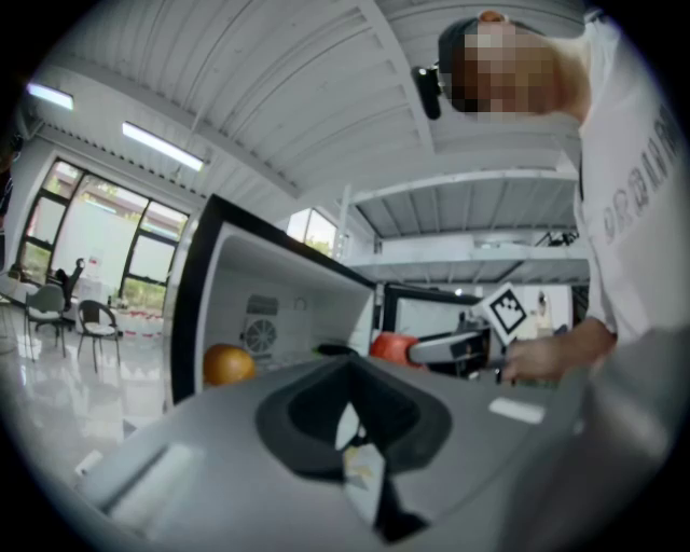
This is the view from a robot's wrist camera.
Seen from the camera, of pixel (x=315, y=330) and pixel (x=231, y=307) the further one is pixel (x=315, y=330).
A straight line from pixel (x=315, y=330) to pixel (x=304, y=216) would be 461 centimeters long.
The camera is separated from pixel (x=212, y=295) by 27 centimeters.
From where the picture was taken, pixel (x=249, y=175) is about 198 centimeters away.
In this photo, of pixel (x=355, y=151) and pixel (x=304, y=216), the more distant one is pixel (x=304, y=216).
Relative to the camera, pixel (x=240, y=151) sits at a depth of 149 centimeters.
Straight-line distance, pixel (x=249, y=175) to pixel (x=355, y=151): 159 centimeters.
